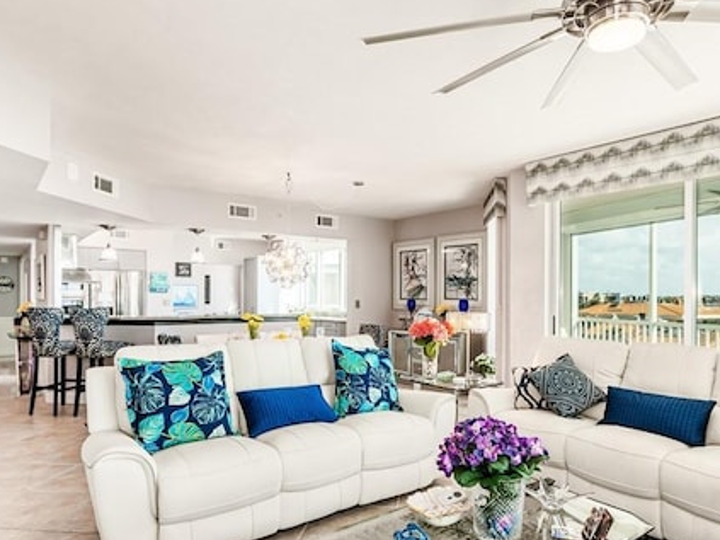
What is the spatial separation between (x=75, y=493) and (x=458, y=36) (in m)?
3.57

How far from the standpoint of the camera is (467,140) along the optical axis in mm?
4279

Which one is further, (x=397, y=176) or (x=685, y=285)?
(x=397, y=176)

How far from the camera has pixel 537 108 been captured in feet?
11.6

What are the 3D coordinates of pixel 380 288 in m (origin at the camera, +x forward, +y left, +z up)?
(8.18, -0.35, -0.32)

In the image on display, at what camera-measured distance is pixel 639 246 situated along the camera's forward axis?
441 centimetres

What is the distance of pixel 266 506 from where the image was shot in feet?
8.27

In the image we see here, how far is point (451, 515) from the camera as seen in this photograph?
1963 mm

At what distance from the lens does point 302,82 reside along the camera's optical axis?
10.4 feet

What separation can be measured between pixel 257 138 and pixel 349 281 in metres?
3.85

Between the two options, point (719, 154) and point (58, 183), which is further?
point (58, 183)

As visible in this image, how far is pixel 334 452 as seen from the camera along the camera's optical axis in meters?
2.74

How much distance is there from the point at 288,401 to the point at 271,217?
4317 mm

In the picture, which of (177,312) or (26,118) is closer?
(26,118)

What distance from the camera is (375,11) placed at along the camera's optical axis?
7.81ft

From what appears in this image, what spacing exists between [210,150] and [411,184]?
230 cm

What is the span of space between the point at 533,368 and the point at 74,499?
10.5ft

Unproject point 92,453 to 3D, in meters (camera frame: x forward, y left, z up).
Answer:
(2.27, 1.18, -0.82)

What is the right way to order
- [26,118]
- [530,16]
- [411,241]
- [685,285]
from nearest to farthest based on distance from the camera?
1. [530,16]
2. [26,118]
3. [685,285]
4. [411,241]

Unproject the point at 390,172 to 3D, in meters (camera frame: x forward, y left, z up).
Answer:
(5.37, -0.34, 1.01)

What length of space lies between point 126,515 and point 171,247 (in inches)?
288

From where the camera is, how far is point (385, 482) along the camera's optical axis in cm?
300

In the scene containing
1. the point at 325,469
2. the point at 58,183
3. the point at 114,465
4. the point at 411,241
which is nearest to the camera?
the point at 114,465
